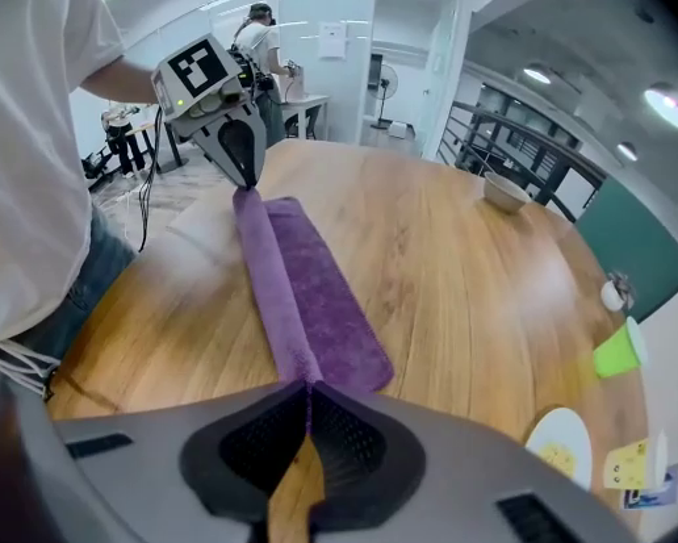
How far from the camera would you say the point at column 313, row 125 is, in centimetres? 191.2 centimetres or so.
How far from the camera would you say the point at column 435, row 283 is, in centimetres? 22.2 centimetres or so.
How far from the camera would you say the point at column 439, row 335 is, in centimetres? 18.0 centimetres or so.
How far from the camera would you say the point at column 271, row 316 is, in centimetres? 15.7 centimetres or so.
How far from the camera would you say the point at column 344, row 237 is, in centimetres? 25.7 centimetres or so.
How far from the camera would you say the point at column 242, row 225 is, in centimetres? 22.6 centimetres or so.
